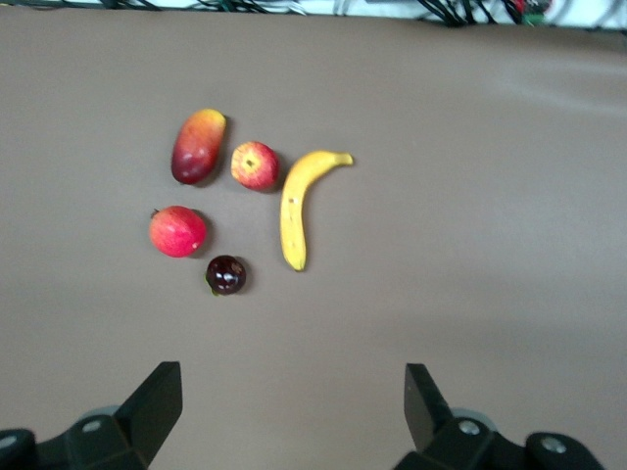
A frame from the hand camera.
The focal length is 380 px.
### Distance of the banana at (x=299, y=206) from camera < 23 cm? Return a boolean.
False

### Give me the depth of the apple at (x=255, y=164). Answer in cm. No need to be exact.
54

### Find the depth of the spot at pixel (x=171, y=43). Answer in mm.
613

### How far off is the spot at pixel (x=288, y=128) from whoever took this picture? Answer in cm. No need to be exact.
60

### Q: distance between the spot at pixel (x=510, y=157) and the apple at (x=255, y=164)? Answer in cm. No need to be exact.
38

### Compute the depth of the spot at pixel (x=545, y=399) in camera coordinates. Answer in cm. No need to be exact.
57

